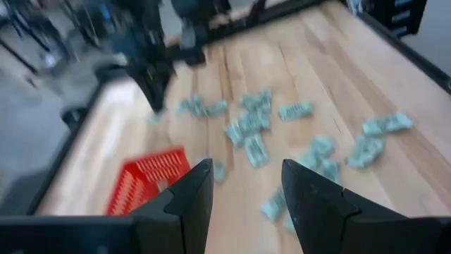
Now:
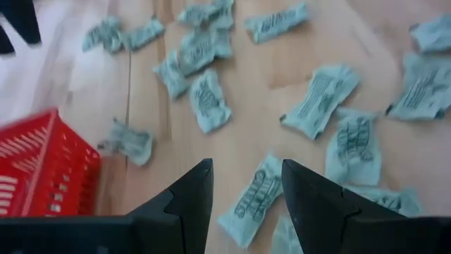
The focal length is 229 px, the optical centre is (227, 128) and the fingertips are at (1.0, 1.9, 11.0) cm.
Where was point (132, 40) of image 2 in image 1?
[209, 110]
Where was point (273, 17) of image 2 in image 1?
[292, 107]
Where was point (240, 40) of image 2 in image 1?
[274, 118]
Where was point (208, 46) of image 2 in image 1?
[256, 120]
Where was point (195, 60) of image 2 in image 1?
[249, 127]
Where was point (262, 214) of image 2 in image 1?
[282, 205]
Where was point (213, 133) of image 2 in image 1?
[258, 167]
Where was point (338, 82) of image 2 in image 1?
[324, 145]
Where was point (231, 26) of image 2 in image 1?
[269, 110]
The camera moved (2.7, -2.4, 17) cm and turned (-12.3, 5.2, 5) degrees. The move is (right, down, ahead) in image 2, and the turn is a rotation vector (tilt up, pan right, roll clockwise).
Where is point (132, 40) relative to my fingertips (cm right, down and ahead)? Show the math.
Match in image 1: (209, 110)
Lens distortion: small
With the camera's turn undone = (209, 110) rotated by (12.3, -5.2, -5) degrees = (183, 61)
Disparity in x = 183 − 132 = 51 px
Pixels from centre = 183 − 227 = -44 px
Depth = (focal length × move right − pixels from centre × move ahead) / disparity = (229 × 2.7 − (-44) × 17) / 51 = (618.3 − (-748)) / 51 = 1366.3 / 51 = 26.8 cm
Right of the camera ≈ -11.2 cm
Down from the camera ≈ -10.5 cm
From the fingertips = (right, down, depth) − fingertips = (-11.2, -10.5, 26.8) − (1.0, 1.9, 11.0) = (-12.2, -12.4, 15.8) cm
Between the fingers? no
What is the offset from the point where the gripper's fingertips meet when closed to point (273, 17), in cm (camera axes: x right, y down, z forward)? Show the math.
Match in image 1: (292, 107)
Lens distortion: small
With the camera's turn undone = (292, 107) rotated by (12.3, -5.2, -5) degrees = (268, 52)
Disparity in y = 52 − 17 = 35 px
Pixels from centre = 52 − 128 = -76 px
Depth = (focal length × move down − pixels from centre × move ahead) / disparity = (229 × (-2.4) − (-76) × 17) / 35 = (-549.6 − (-1292)) / 35 = 742.4 / 35 = 21.2 cm
Right of the camera ≈ 4.2 cm
Down from the camera ≈ -10.4 cm
From the fingertips = (right, down, depth) − fingertips = (4.2, -10.4, 21.2) − (1.0, 1.9, 11.0) = (3.2, -12.3, 10.2) cm
Between the fingers? no
